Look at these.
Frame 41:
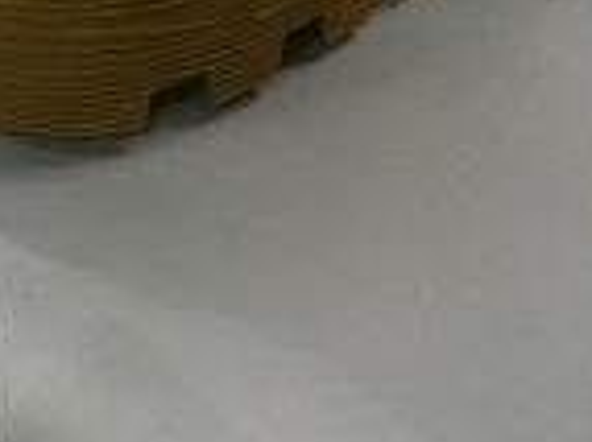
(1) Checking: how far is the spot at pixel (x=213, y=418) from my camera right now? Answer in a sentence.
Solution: That's 10.3 cm.
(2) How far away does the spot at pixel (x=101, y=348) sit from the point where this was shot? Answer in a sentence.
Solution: It's roughly 10.7 cm from the lens.
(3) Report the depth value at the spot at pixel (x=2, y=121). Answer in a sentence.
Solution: The camera is 11.3 cm from the spot at pixel (x=2, y=121).
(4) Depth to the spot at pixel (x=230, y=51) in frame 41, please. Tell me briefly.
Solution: Roughly 11.4 cm from the viewpoint.
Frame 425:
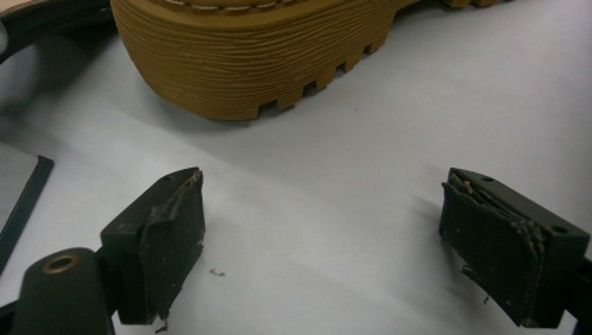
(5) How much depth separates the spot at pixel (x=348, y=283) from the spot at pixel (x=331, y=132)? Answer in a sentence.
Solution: I'd say 2.8 cm.
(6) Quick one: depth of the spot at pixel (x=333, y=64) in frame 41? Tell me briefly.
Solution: 13.3 cm or so.
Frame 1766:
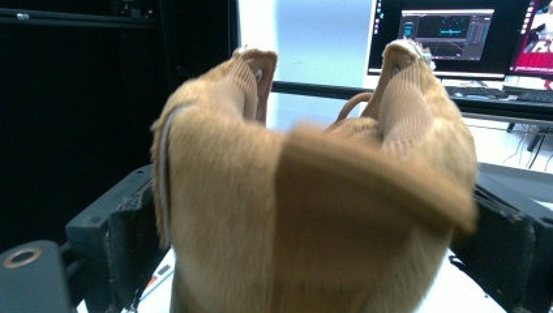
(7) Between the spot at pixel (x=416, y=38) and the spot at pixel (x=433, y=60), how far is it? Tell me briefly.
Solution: 13.1 cm
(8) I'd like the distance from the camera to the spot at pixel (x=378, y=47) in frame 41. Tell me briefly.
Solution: Roughly 13.5 cm from the viewpoint.
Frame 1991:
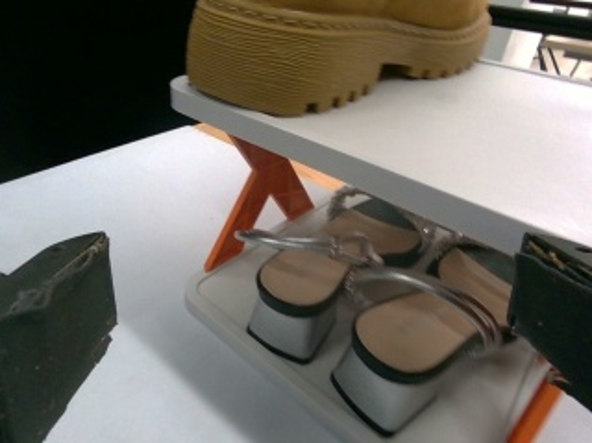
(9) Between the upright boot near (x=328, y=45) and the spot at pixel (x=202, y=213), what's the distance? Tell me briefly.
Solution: approx 26.6 cm
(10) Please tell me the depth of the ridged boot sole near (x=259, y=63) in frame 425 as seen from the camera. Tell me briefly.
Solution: Somewhere near 9.7 cm.
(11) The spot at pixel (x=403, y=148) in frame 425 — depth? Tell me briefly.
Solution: About 11.9 cm.
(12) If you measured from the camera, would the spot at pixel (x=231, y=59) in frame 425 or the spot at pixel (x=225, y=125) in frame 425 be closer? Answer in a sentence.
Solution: It's the spot at pixel (x=231, y=59) in frame 425.
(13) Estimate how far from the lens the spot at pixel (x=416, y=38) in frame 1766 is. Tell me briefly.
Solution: Estimated at 131.2 cm.
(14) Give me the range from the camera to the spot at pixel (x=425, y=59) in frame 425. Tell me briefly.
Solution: Maybe 14.3 cm.
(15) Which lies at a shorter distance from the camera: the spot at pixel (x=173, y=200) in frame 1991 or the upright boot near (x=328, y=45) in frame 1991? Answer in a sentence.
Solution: It looks like the upright boot near (x=328, y=45) in frame 1991 is nearer.
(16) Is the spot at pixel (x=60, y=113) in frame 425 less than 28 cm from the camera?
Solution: yes
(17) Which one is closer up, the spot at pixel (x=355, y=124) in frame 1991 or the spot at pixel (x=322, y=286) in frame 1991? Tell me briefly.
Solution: Looks like the spot at pixel (x=355, y=124) in frame 1991.
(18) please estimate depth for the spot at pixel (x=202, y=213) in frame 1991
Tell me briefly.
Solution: Approximately 41.6 cm.
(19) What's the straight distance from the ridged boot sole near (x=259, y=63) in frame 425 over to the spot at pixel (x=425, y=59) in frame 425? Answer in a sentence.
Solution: They're about 8.9 cm apart.
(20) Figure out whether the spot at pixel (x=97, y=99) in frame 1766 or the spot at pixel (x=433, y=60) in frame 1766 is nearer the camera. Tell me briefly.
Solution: Looks like the spot at pixel (x=97, y=99) in frame 1766.
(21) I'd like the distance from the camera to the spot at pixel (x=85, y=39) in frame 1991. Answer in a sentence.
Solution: That's 105.6 cm.
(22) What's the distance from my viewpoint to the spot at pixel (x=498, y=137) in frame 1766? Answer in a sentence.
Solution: It's roughly 148.3 cm from the lens.
